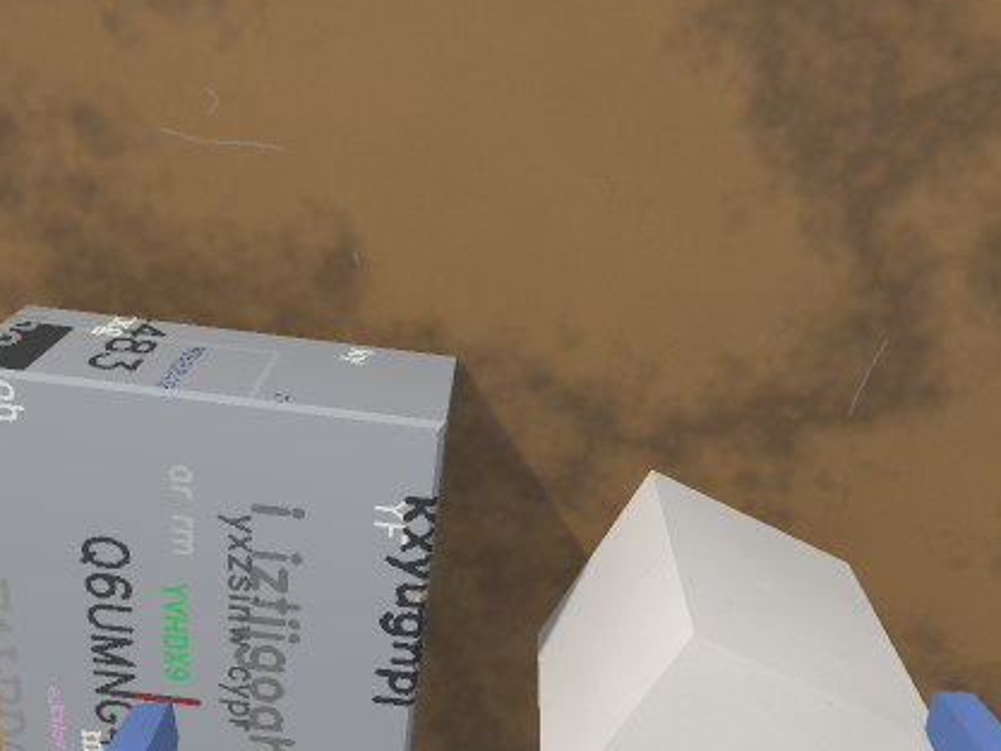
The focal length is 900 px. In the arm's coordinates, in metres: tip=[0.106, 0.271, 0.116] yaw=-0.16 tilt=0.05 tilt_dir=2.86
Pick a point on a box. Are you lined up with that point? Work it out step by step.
Box: pixel (202, 545)
Where the gripper would land: (546, 526)
Offset right in the picture ≈ -0.050 m
Offset up in the picture ≈ 0.012 m, ignoring height (the point only appears below the landing spot because of the viewpoint)
Picture right, in the arm's axes = (cos(yaw), sin(yaw)) = (cos(-0.16), sin(-0.16)) = (0.987, -0.159)
Picture up, in the arm's axes = (-sin(yaw), cos(yaw)) = (0.159, 0.987)
Move = offset right × picture right + offset up × picture up = -0.050 × (0.987, -0.159) + 0.012 × (0.159, 0.987) = (-0.047, 0.020) m
Target = tip + move = (0.106, 0.271) + (-0.047, 0.020) = (0.059, 0.291) m
Distance to move = √((-0.047)² + 0.020²) = 0.051 m
Lined up (within 0.02 m)? 0.051 ≥ 0.02, so no
